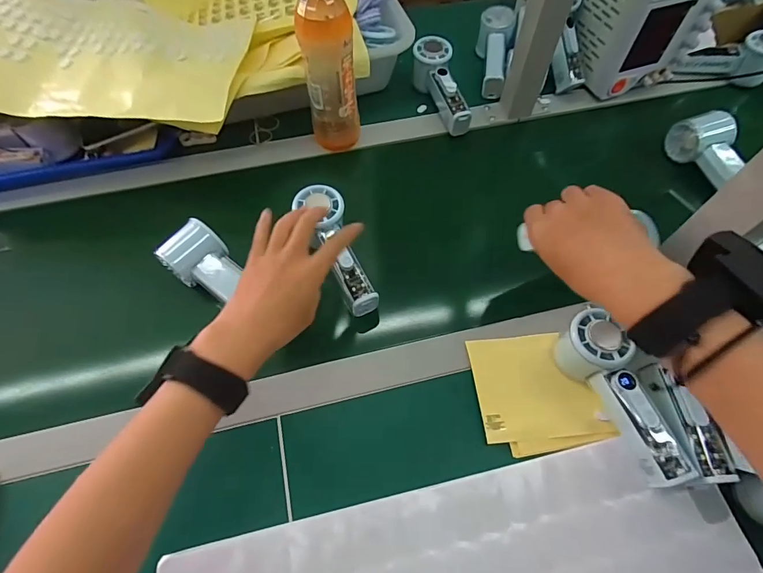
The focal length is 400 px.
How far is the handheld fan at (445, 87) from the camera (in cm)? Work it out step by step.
Opposite edges: (424, 36), (453, 136)
Real size ≈ 15.6 cm
Size in the image = √((453 − 424)² + (136 − 36)²) = 104 px
Depth = focal length × real size ÷ size in the image = 400 × 15.6 ÷ 104 = 60.0 cm
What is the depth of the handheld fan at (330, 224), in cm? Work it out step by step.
Opposite edges: (307, 186), (376, 308)
Real size ≈ 15.8 cm
Size in the image = √((376 − 307)² + (308 − 186)²) = 140 px
Depth = focal length × real size ÷ size in the image = 400 × 15.8 ÷ 140 = 45.1 cm
